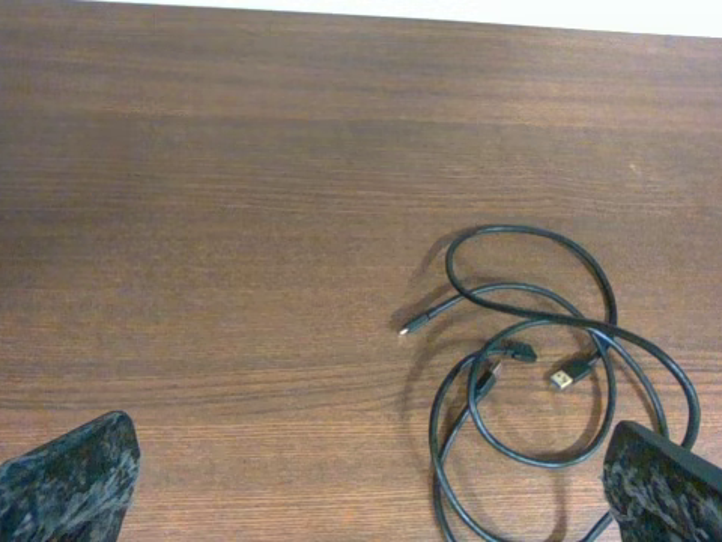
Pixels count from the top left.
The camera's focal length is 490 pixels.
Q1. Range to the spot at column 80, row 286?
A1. 15.3 inches

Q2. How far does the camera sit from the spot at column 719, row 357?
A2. 15.7 inches

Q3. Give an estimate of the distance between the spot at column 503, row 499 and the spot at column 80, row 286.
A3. 14.1 inches

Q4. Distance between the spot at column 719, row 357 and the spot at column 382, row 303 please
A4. 11.4 inches

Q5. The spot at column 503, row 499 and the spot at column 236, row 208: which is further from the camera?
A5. the spot at column 236, row 208

